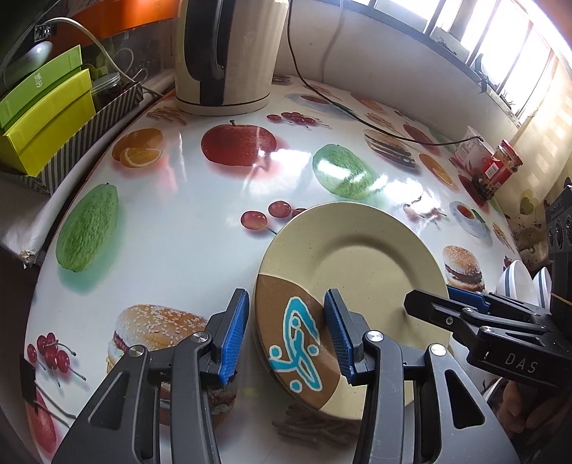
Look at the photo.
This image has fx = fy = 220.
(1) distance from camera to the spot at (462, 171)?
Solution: 34.5cm.
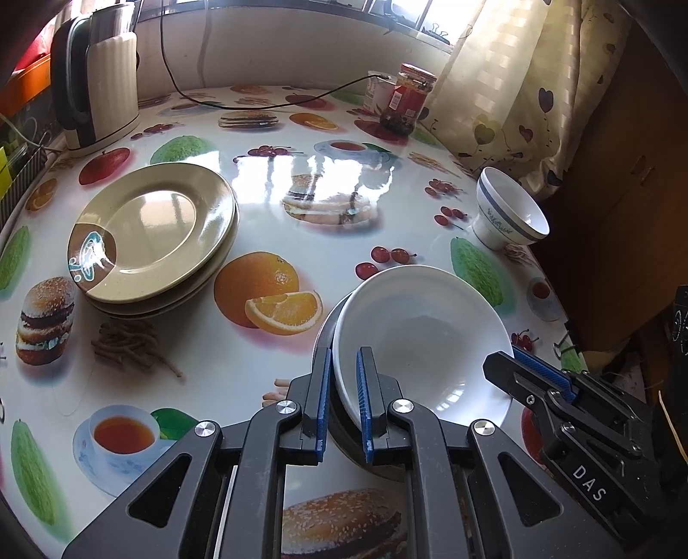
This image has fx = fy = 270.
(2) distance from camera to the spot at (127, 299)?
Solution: 12.1cm.
